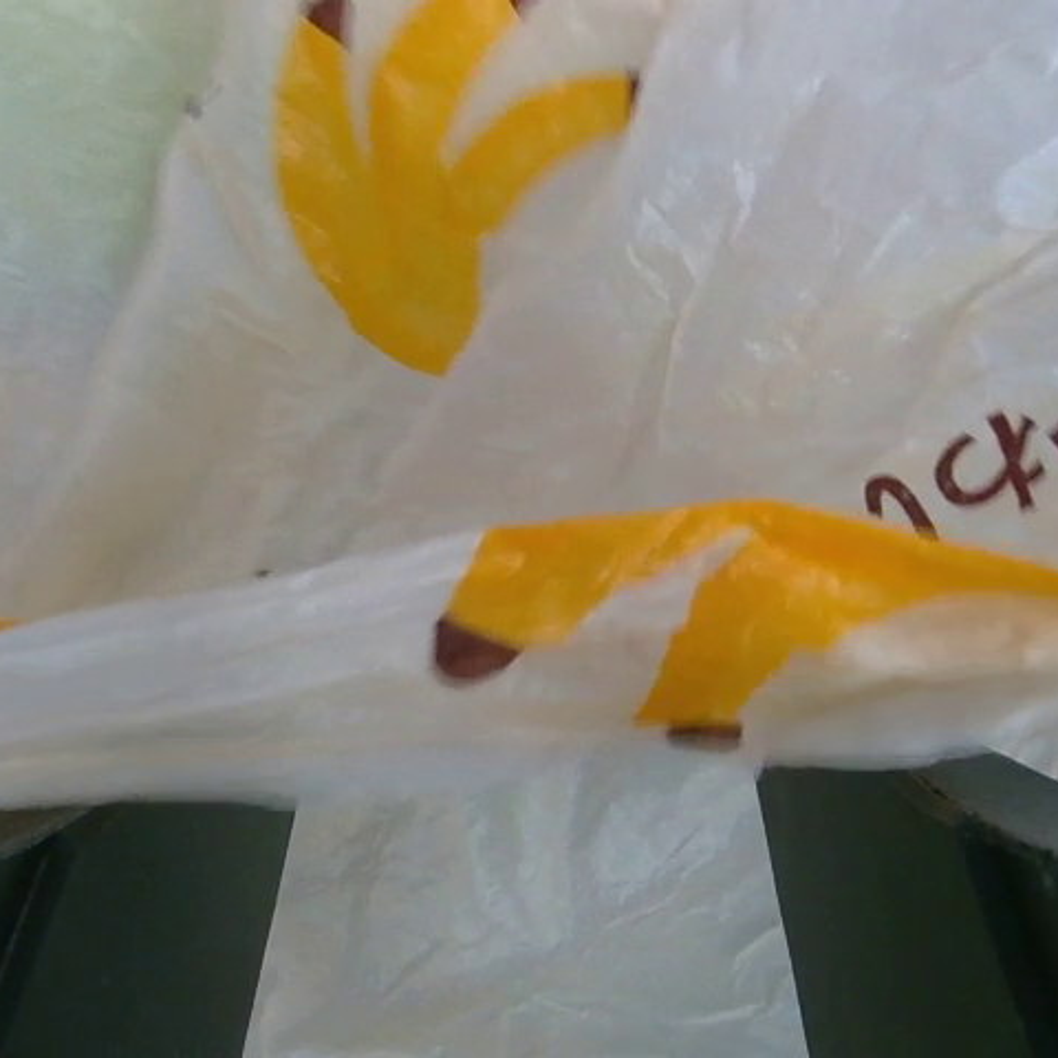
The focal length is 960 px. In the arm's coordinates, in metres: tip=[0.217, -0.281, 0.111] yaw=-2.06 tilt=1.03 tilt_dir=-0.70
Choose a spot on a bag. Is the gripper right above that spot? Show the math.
Bag: at (754, 331)
Going straight down, the gripper lands at: (527, 650)
Gap right in the image: about 0.054 m
Gap up in the image: about 0.063 m
Image right, in the arm's axes = (cos(yaw), sin(yaw)) = (cos(-2.06), sin(-2.06)) = (-0.470, -0.883)
Image up, in the arm's axes = (-sin(yaw), cos(yaw)) = (0.883, -0.470)
Move = gap right * image right + gap up * image up = 0.054 * (-0.470, -0.883) + 0.063 * (0.883, -0.470) = (0.030, -0.077) m
New position = tip + move = (0.217, -0.281) + (0.030, -0.077) = (0.247, -0.358) m
Length of the move = sqrt(0.030^2 + (-0.077)^2) = 0.083 m
Lined up (within 0.02 m)? 0.083 >= 0.02, so no
